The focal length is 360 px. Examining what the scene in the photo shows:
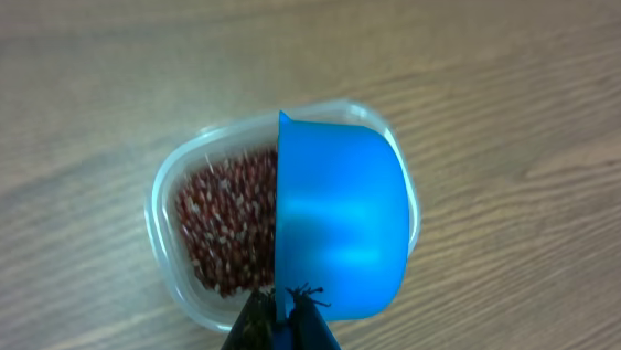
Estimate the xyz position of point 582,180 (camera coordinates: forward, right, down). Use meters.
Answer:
(0.370, 0.272, 0.006)

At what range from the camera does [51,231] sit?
0.760ft

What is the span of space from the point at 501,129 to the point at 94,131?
353 millimetres

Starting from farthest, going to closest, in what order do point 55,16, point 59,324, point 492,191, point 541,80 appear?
point 541,80 → point 492,191 → point 55,16 → point 59,324

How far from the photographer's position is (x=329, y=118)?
0.23 metres

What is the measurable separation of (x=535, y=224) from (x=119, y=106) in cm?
37.6

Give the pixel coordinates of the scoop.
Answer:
(339, 223)

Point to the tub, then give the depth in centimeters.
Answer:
[161,250], 18.5 centimeters

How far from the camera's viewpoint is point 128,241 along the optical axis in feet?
0.80

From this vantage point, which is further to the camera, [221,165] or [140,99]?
[140,99]

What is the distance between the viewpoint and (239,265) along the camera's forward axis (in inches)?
8.84

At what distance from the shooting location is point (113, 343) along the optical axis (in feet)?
0.76

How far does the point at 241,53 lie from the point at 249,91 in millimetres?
32

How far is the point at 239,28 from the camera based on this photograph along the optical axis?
0.962 ft

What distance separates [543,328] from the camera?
0.33 meters

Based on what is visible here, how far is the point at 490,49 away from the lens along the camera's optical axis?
1.194ft

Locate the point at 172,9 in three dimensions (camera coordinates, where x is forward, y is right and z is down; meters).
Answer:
(0.280, -0.110, -0.132)

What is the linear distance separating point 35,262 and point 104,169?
0.07 meters

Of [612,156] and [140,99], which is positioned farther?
[612,156]
